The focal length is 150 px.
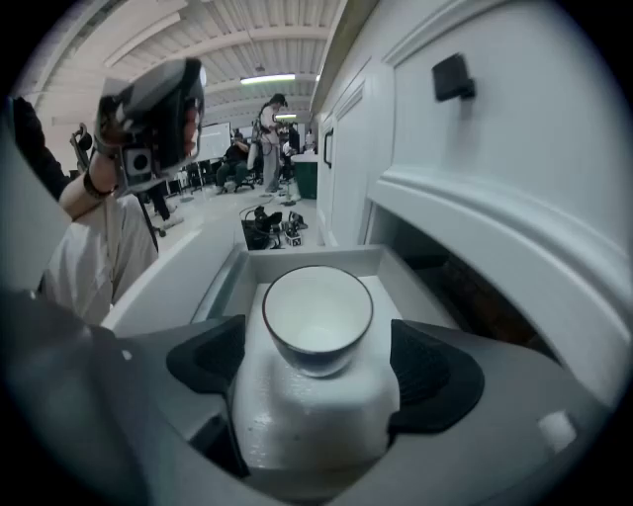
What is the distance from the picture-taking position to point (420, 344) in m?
0.046

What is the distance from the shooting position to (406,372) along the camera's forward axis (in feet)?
0.177

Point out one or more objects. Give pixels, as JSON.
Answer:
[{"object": "cup", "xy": [316, 316]}, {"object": "white lumpy block", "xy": [312, 409]}]
